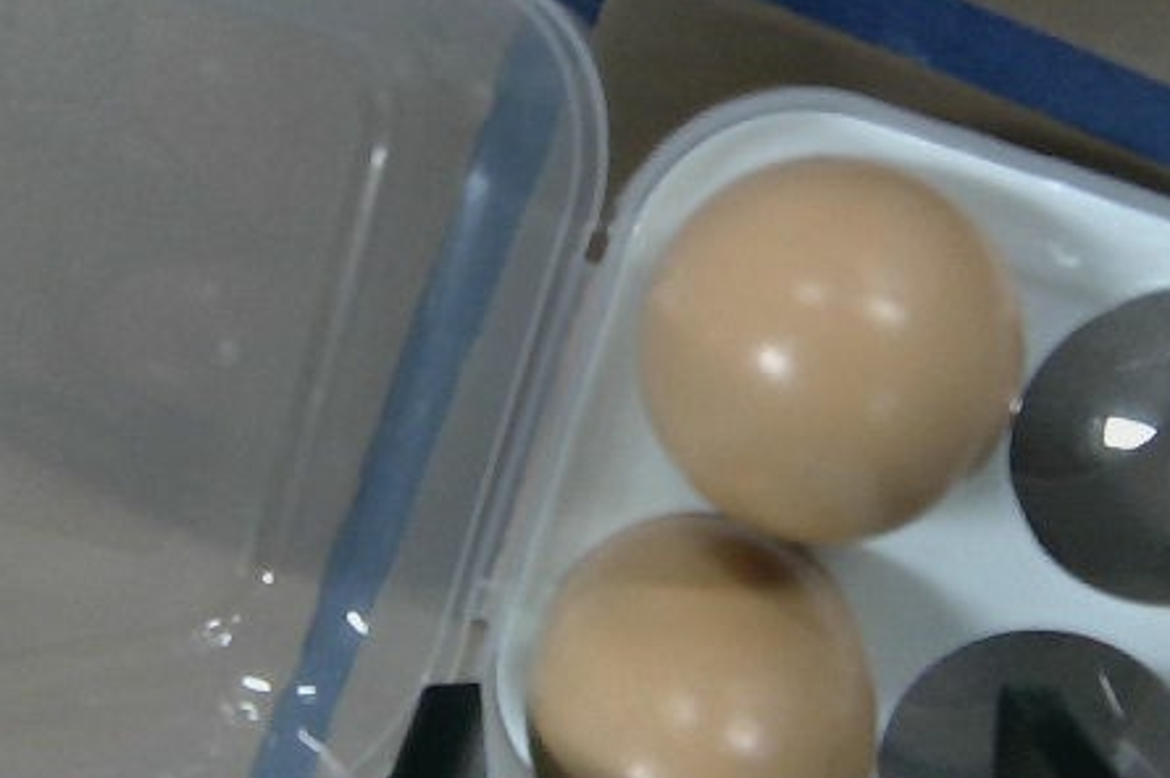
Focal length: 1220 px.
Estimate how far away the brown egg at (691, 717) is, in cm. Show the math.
Real size: about 3.9 cm
Edges: (529, 717), (874, 717)
Size in the image = 874 - 529 = 345 px
Distance from the camera = focal length * real size / size in the image = 1220 * 3.9 / 345 = 13.8 cm
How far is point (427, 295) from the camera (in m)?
0.18
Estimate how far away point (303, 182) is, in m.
0.17
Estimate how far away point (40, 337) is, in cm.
18.3
